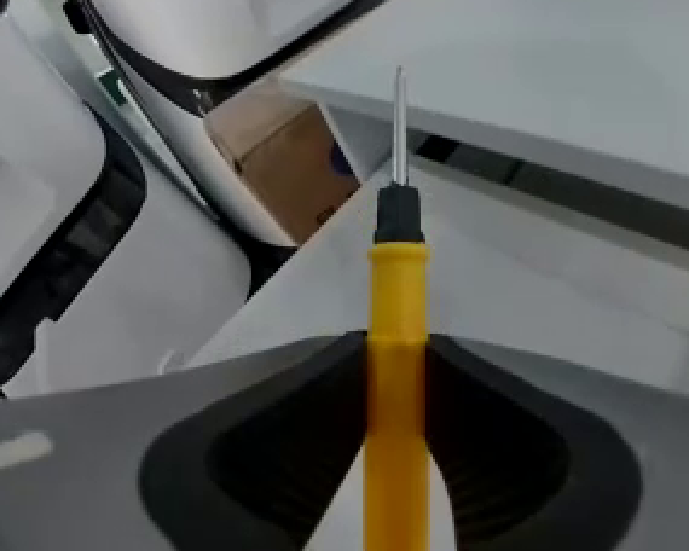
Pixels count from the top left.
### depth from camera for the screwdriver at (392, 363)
~11.3 cm

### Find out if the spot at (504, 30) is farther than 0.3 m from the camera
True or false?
false

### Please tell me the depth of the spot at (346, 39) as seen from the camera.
~24.0 cm

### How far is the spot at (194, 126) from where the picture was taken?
~65.3 cm

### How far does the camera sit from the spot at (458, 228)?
~33.0 cm

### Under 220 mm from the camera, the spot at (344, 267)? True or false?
false

